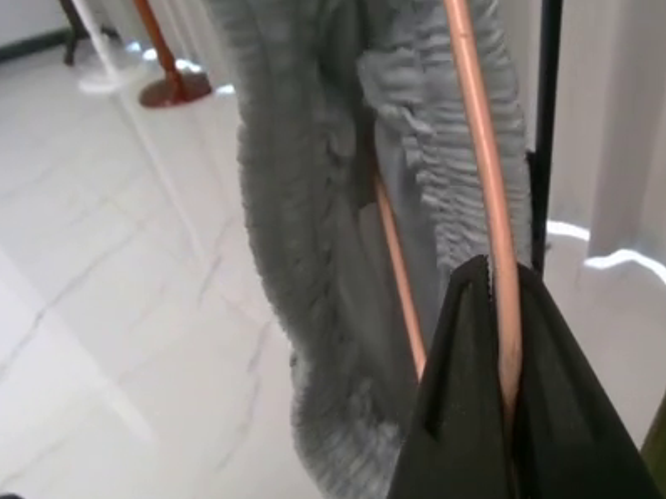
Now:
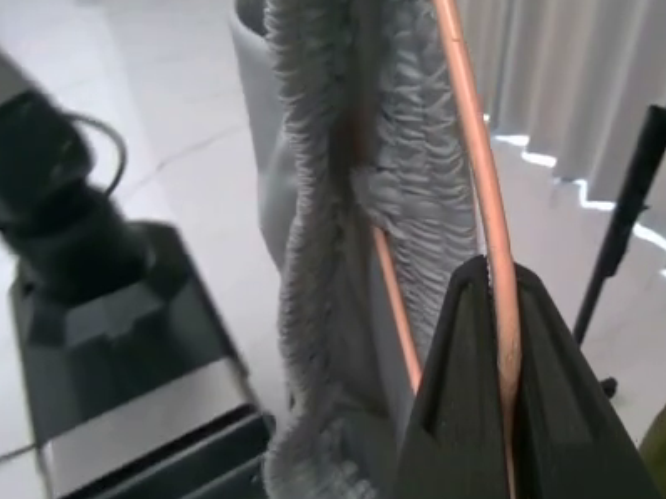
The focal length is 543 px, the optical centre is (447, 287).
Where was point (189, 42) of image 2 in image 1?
[33, 166]
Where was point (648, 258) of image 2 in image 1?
[570, 251]
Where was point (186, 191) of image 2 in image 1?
[75, 336]
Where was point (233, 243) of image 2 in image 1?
[142, 379]
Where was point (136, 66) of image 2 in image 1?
out of view
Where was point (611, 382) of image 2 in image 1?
hidden
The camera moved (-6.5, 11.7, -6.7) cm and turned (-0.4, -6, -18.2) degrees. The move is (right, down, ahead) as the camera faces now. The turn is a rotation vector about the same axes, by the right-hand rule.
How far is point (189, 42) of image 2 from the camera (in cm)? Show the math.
In image 1: (33, 166)
Lens distortion: too large to triangulate
Depth by eye ≈ 243.5 cm
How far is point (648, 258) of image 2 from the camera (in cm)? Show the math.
In image 1: (570, 251)
Lens distortion: small
With the camera's turn undone = (570, 251) rotated by (0.4, 6, 18.2) degrees = (636, 297)
Parallax in y = 297 - 258 = 39 px
Pixels from centre = 297 - 287 = 10 px
Depth = (focal length × move down - pixels from centre × move ahead) / parallax = (543 × 11.7 - 10 × (-6.7)) / 39 = (6353.1 - (-67)) / 39 = 6420.1 / 39 = 164.6 cm
